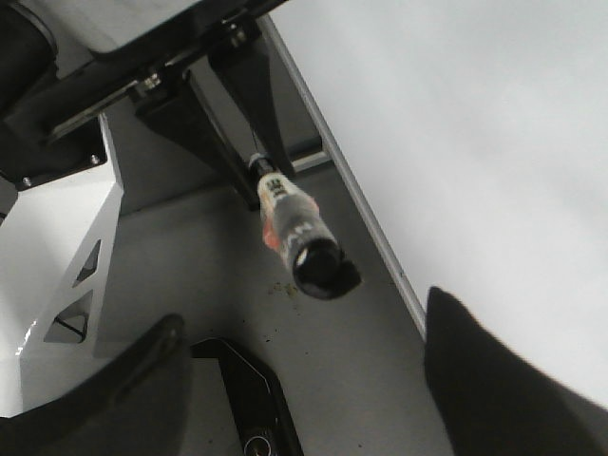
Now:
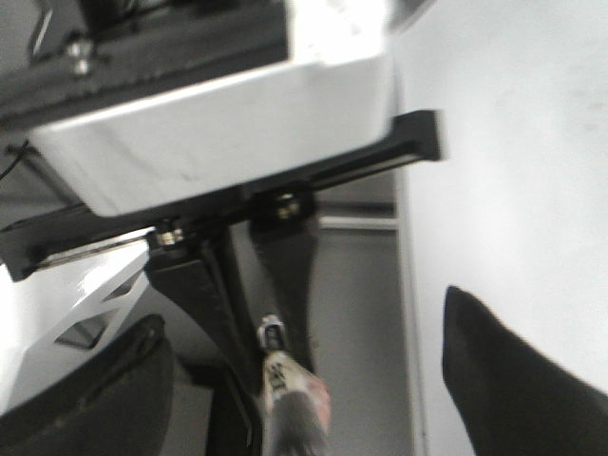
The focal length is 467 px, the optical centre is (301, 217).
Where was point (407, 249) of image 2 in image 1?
[334, 139]
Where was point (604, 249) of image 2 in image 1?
[482, 48]
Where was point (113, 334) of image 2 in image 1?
[98, 322]
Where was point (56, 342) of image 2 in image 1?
[44, 342]
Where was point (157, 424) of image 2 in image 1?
on the gripper
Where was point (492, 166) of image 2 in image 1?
[376, 30]
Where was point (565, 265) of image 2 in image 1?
[458, 78]
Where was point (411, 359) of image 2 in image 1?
[370, 225]
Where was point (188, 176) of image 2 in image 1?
moved
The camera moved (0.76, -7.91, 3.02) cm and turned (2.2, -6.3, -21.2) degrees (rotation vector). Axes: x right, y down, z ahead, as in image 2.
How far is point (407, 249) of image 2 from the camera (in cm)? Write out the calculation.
Match in image 1: (334, 139)
Lens distortion: small
Corrected for the turn = (334, 139) rotated by (-2.2, 6.3, 21.2) degrees = (408, 183)
Parallax in y = 183 - 249 = -66 px
Pixels from centre = 183 - 217 = -34 px
Depth = (focal length * move down - pixels from centre * move ahead) / parallax = (467 * (-7.91) - (-34) * 3.02) / (-66) = (-3693.97 - (-102.68)) / (-66) = -3591.29 / (-66) = 54.4 cm
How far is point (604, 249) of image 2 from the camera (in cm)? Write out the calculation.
Match in image 1: (482, 48)
Lens distortion: small
Corrected for the turn = (482, 48) rotated by (-2.2, 6.3, 21.2) degrees = (590, 148)
Parallax in y = 148 - 249 = -101 px
Pixels from centre = 148 - 217 = -69 px
Depth = (focal length * move down - pixels from centre * move ahead) / parallax = (467 * (-7.91) - (-69) * 3.02) / (-101) = (-3693.97 - (-208.38)) / (-101) = -3485.59 / (-101) = 34.5 cm
